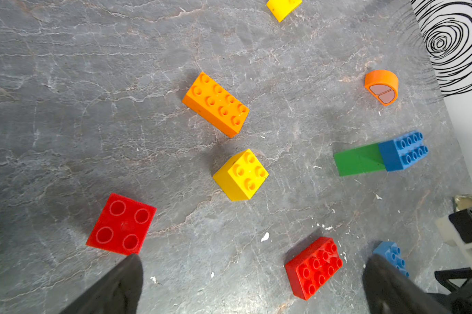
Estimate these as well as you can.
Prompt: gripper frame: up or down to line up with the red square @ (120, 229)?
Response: down

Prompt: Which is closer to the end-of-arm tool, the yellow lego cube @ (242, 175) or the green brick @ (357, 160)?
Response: the yellow lego cube

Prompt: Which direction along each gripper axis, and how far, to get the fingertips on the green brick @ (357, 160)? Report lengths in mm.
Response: right by 136 mm, down by 82 mm, forward by 193 mm

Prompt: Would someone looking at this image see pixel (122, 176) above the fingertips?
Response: yes

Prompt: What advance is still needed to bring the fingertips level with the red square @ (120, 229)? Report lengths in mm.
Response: 44 mm

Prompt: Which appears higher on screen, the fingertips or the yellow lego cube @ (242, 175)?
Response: the yellow lego cube @ (242, 175)

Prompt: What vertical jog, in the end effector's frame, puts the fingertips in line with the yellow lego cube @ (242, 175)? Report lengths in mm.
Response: down by 36 mm

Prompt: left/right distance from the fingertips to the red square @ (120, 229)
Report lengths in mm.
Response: left by 87 mm

